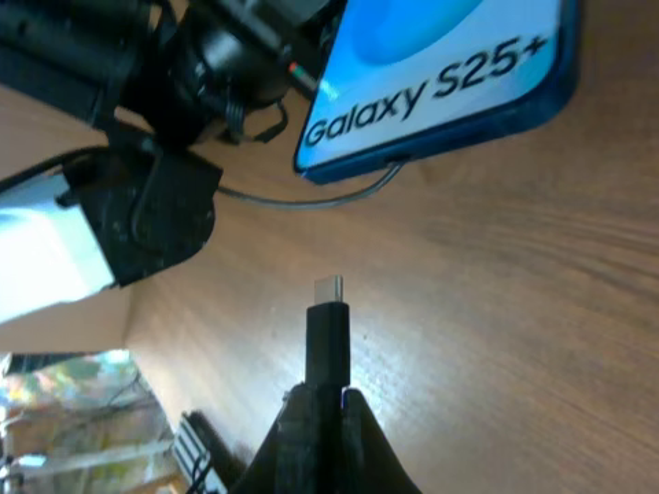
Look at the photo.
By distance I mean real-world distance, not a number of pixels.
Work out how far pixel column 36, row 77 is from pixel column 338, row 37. 14.8 cm
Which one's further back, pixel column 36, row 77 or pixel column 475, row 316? pixel column 475, row 316
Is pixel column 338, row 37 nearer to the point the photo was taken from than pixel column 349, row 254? yes
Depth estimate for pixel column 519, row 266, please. 28.4 cm
